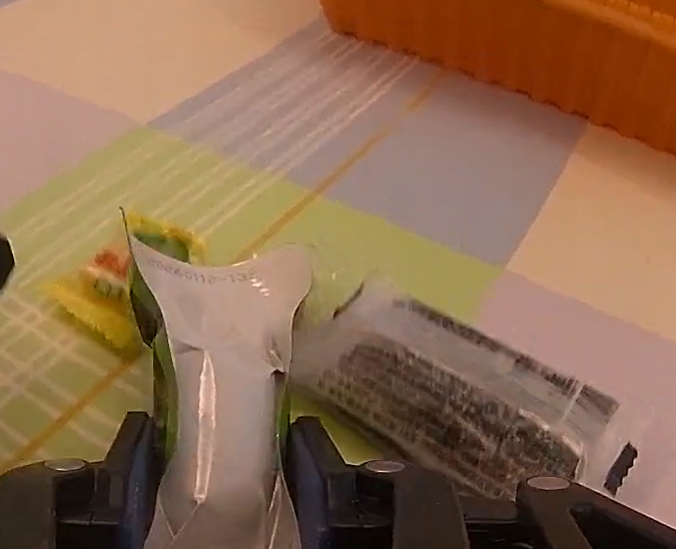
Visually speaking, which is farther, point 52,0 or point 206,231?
point 52,0

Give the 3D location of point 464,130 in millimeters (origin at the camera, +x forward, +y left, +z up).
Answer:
(305, -53, 59)

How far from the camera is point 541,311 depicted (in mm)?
230

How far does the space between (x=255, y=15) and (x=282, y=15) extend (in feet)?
0.046

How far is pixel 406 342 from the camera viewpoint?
0.184 metres

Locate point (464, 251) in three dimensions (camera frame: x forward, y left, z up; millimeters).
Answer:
(247, -42, 7)

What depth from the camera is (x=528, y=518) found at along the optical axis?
86 mm

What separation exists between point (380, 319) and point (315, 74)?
0.169m

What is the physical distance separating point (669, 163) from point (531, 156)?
0.071 meters

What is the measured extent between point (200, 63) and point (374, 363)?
0.195 metres

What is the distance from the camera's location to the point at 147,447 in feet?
0.367

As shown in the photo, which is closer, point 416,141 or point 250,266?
point 250,266

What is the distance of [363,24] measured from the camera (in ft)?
1.139

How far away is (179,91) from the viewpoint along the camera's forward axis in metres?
0.302

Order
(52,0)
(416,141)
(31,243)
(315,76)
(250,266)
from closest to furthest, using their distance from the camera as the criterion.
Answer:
1. (250,266)
2. (31,243)
3. (416,141)
4. (315,76)
5. (52,0)

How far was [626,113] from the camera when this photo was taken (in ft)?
1.019

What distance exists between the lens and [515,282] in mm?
239

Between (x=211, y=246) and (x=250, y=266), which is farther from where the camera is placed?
(x=211, y=246)

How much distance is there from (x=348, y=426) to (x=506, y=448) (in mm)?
40

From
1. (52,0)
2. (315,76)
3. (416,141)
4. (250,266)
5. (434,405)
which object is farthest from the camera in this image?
(52,0)

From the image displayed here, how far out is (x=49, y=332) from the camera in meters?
0.197

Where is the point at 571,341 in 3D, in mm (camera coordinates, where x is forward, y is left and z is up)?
(222, -72, -20)

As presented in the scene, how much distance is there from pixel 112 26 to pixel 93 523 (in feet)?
1.015
